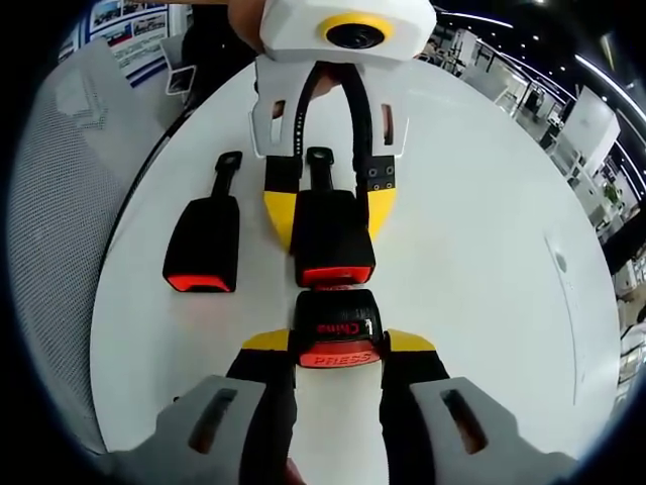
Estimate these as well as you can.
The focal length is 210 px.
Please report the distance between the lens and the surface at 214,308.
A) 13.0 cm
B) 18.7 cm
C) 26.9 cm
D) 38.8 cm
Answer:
A
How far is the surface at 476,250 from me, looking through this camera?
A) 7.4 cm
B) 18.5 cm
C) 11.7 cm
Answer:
B
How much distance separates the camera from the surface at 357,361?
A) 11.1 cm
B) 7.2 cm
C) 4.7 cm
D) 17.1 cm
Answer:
A
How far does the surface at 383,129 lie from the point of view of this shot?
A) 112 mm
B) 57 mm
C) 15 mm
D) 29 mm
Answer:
A
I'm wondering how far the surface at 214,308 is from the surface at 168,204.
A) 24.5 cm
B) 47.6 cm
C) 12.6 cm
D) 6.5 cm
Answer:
C
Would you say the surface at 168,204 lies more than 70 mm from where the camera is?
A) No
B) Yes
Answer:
B
